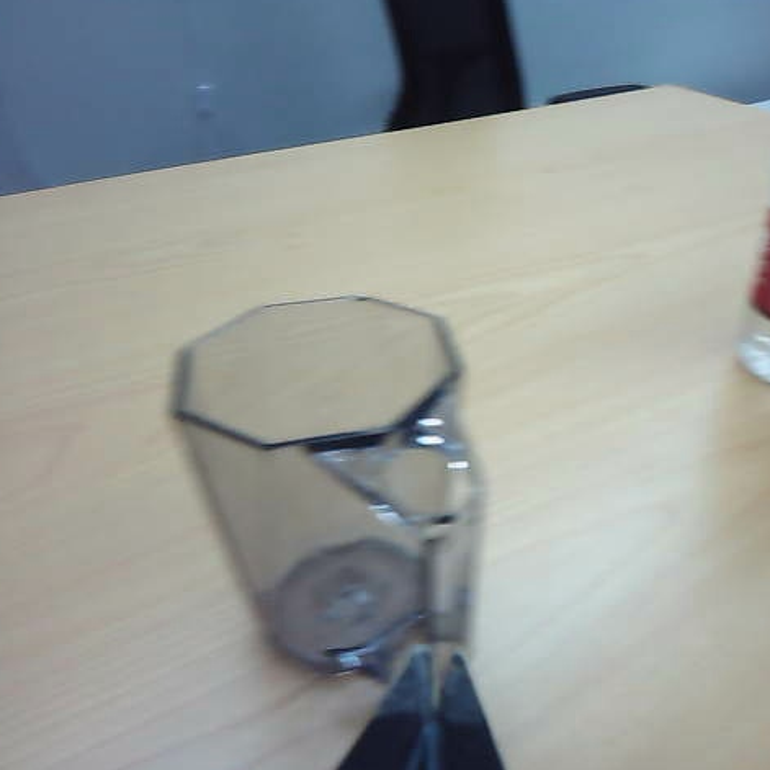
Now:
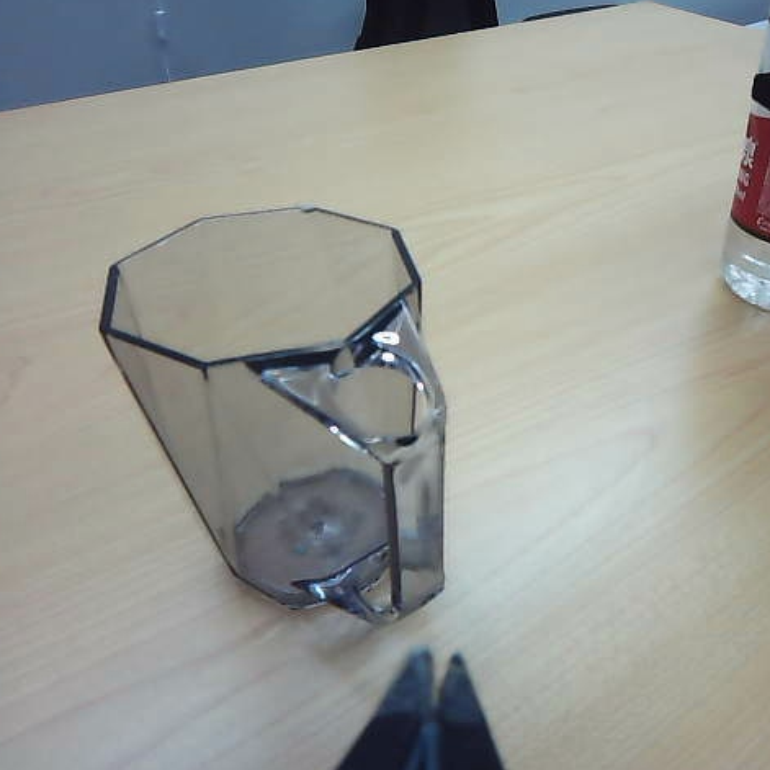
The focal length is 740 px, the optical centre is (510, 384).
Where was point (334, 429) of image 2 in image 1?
[382, 507]
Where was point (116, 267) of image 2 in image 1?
[185, 351]
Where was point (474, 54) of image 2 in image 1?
[501, 136]
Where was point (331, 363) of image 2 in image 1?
[380, 445]
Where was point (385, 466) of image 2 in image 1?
[426, 541]
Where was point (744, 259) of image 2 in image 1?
[759, 339]
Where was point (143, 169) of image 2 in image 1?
[189, 244]
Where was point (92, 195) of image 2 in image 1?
[142, 268]
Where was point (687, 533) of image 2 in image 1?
[704, 608]
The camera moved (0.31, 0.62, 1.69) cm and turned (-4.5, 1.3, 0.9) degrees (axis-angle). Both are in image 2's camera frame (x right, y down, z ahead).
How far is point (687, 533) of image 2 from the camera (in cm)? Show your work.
Match in image 1: (704, 608)
Lens distortion: small
With the camera's turn undone = (704, 608) rotated by (4.5, -1.3, -0.9) degrees = (685, 542)
Shift in y = 542 − 533 = 9 px, too small to triangulate
Depth ≈ 26.0 cm
